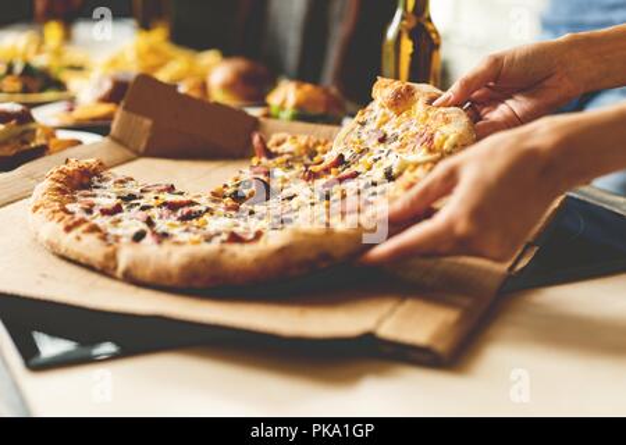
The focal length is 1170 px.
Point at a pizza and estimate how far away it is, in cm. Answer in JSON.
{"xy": [252, 200], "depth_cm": 102.9}
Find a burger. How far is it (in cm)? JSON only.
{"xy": [305, 103], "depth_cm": 134.9}
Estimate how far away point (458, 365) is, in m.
0.824
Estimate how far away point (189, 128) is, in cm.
122.0
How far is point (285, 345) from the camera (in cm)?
83.5
